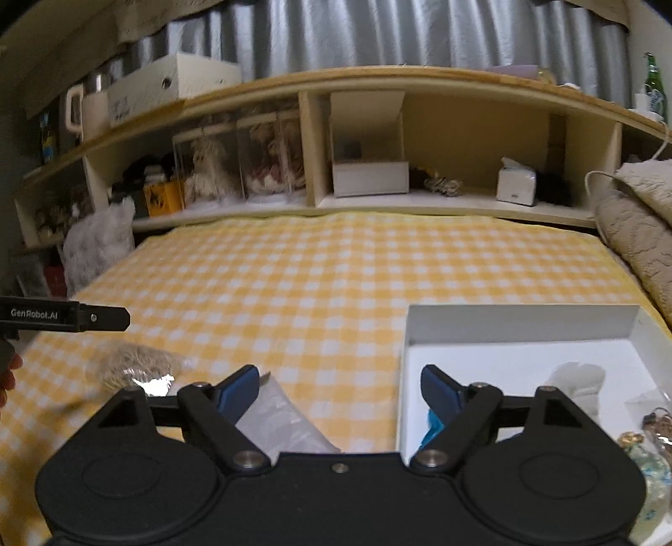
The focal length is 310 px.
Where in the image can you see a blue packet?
(433,426)

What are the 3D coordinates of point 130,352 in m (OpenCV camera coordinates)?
(-0.235, 0.067, 0.284)

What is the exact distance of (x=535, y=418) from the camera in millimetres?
66

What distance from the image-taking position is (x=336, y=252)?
1.642 ft

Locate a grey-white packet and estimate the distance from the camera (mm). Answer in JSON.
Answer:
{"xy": [277, 420], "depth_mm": 240}

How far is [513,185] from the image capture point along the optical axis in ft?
1.965

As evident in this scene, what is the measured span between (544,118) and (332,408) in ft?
2.938

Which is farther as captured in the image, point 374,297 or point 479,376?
point 374,297

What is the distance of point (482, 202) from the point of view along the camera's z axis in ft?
2.077

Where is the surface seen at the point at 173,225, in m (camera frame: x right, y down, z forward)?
(-0.432, -0.169, 0.700)

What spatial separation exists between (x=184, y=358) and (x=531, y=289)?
1.517ft

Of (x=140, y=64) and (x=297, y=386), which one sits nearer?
(x=297, y=386)

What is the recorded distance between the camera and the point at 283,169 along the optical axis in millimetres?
653

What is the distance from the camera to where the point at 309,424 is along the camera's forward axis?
239 millimetres

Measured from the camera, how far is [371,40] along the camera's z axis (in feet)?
2.214

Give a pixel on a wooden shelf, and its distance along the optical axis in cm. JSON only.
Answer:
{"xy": [378, 202], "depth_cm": 64.4}

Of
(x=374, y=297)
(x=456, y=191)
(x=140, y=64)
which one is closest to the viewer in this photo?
(x=374, y=297)

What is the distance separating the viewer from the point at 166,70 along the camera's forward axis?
470 mm

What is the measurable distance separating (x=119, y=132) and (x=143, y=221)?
271 mm

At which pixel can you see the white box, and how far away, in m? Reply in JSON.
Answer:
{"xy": [521, 324], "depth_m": 0.297}

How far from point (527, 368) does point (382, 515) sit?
0.986 ft

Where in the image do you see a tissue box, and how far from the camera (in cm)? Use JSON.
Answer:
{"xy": [517, 185], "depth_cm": 59.4}
